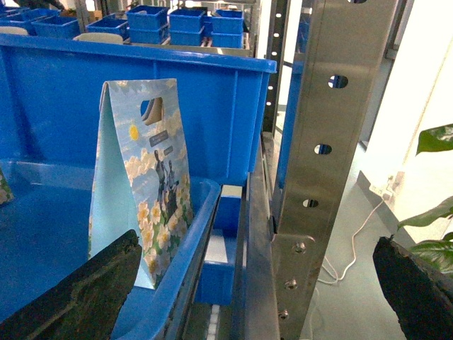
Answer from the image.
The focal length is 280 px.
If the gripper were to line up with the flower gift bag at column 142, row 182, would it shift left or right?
left
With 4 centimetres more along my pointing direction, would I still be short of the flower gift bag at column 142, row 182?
yes
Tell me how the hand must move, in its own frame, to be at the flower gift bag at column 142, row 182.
left by 7.6 centimetres / down by 3.6 centimetres / forward by 9.8 centimetres
